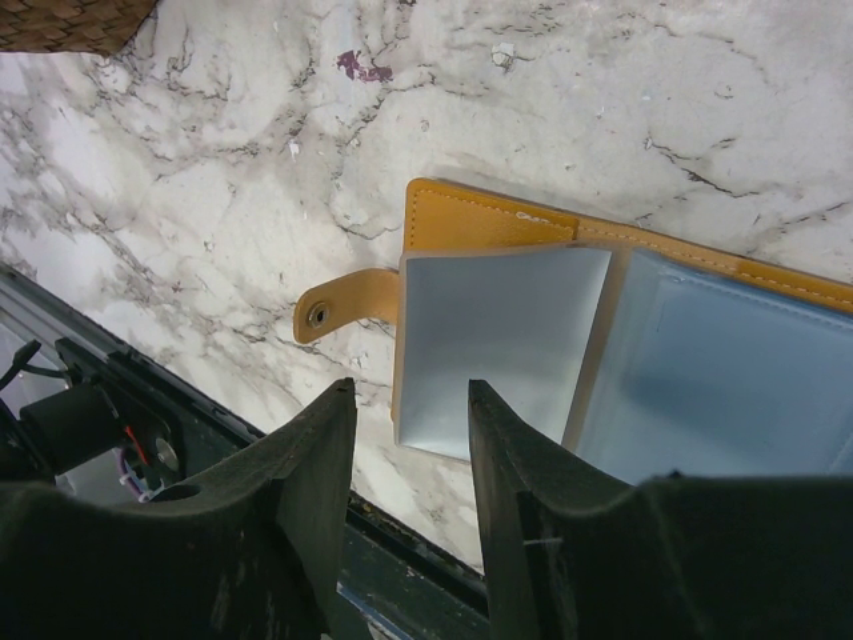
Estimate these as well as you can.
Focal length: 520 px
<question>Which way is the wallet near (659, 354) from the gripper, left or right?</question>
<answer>Confirmed: right.</answer>
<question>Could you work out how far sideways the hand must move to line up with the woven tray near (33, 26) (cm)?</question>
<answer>Maybe 16.6 centimetres to the left.</answer>
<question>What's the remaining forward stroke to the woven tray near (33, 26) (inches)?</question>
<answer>It's 6.5 inches.</answer>
